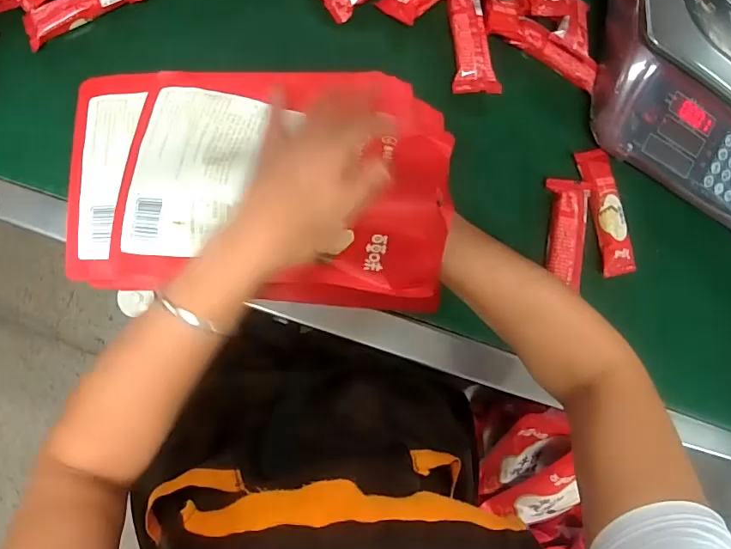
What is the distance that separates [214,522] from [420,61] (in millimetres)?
474

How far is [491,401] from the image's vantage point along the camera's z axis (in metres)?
0.710

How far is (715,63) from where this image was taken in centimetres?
48.4

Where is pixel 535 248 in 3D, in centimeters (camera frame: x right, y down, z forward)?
(18.2, -2.7, 53.9)

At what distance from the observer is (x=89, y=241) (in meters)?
0.429

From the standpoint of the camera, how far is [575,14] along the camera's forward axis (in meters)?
0.529

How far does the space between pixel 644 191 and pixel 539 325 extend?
1.055 ft

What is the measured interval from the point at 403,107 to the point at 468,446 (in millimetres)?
386

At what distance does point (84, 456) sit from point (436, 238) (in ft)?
0.992

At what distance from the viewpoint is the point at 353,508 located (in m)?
0.287

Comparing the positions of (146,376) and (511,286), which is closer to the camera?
(146,376)

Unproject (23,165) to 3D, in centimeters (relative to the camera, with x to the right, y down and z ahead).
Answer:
(-33.8, -11.3, 44.0)

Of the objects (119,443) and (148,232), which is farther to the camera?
(148,232)

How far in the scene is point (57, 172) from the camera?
0.447 meters

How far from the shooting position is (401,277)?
437 millimetres

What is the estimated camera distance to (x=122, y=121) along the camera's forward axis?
442 millimetres

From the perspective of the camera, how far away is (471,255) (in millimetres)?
408

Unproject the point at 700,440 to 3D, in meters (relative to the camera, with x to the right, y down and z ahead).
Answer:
(0.483, 0.223, 0.607)

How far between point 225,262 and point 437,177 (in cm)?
19.4

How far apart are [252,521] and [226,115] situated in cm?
32.9
